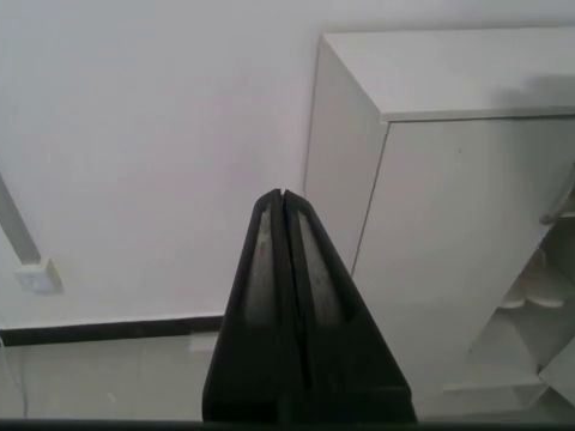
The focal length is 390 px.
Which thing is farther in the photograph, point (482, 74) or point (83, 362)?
point (83, 362)

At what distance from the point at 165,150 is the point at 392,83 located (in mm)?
399

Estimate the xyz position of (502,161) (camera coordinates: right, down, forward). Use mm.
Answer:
(219, -56, 426)

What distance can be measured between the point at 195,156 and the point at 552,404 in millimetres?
995

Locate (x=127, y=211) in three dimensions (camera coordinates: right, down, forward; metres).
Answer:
(-0.309, -0.008, 0.734)

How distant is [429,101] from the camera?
391 mm

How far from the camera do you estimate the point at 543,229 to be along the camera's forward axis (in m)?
0.513

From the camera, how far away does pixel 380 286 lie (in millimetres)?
537

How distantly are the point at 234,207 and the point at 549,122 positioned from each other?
0.518 metres

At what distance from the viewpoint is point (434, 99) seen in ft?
1.291

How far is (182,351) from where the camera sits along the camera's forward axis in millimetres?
977

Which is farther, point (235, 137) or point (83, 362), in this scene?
point (83, 362)

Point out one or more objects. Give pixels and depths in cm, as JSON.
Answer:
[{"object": "handle", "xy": [574, 192], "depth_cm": 46.4}]

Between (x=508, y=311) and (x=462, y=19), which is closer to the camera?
(x=462, y=19)

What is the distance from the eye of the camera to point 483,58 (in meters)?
0.493

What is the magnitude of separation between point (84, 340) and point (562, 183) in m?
1.030

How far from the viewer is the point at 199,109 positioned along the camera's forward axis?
24.80 inches

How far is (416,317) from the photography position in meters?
0.607
